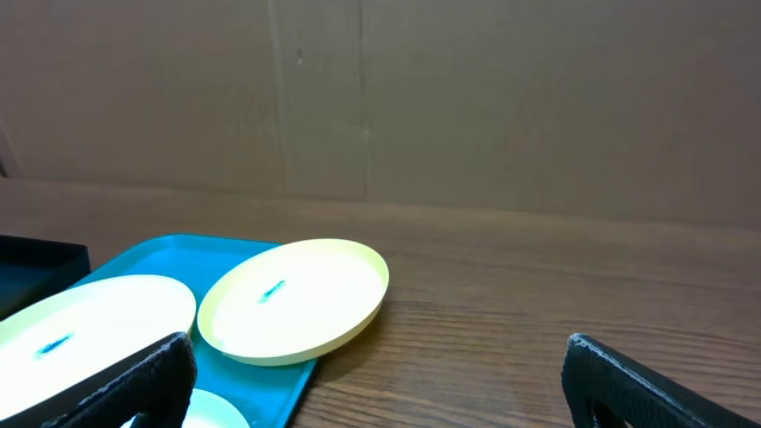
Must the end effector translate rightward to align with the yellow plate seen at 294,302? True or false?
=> false
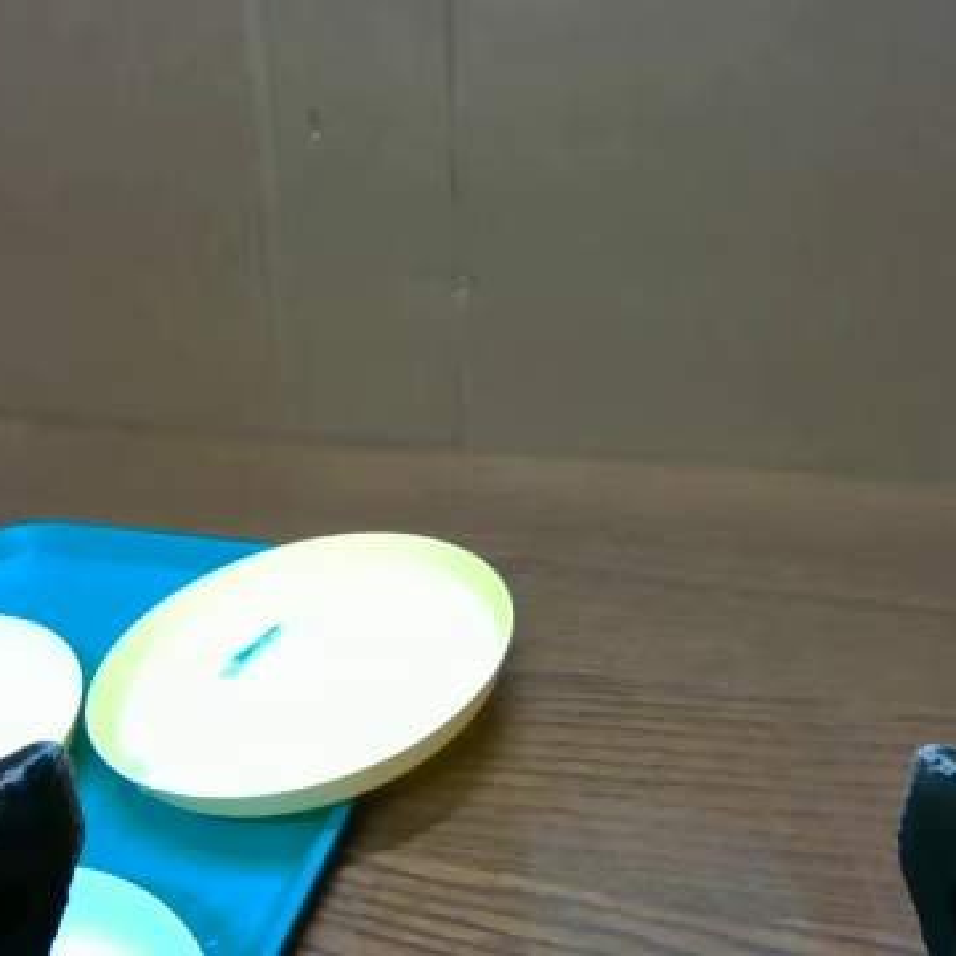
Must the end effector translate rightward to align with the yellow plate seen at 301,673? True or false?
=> false
